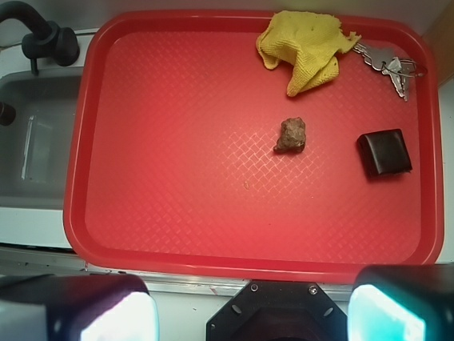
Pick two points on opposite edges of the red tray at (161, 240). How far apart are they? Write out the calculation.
Real span: about 41.9 cm
Opposite edges: (73, 135), (440, 154)
Span in the image = sqrt((440 - 73)^2 + (154 - 135)^2) = 367 px
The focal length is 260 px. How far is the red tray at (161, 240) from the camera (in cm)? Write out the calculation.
Depth = focal length * real span / span in the image = 260 * 41.9 / 367 = 29.7 cm
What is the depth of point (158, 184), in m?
0.300
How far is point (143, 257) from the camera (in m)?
0.285
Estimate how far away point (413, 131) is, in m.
0.302
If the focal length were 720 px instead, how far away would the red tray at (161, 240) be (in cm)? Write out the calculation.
Depth = focal length * real span / span in the image = 720 * 41.9 / 367 = 82.2 cm
